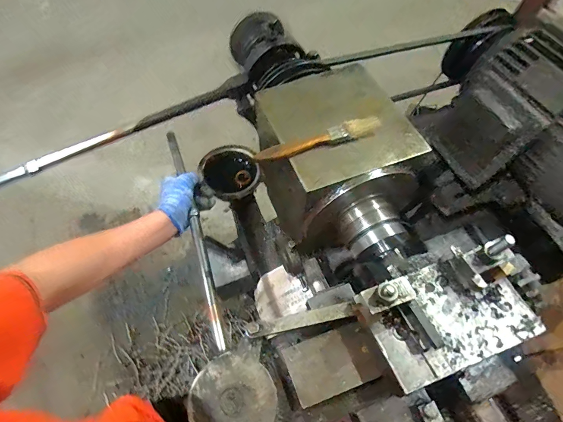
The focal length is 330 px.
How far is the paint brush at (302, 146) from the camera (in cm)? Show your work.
Edge pixels: (253, 158), (380, 122)
Real span across the line of sight ≈ 15.1 cm
Apparent span = √((380 - 253)² + (158 - 122)²) = 132 px
Depth = focal length · real span / apparent span = 330 · 15.1 / 132 = 37.8 cm
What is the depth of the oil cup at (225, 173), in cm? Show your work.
Edge pixels: (198, 172), (261, 172)
Real span across the line of sight ≈ 13.0 cm
Apparent span = 261 - 198 = 63 px
Depth = focal length · real span / apparent span = 330 · 13.0 / 63 = 68.1 cm
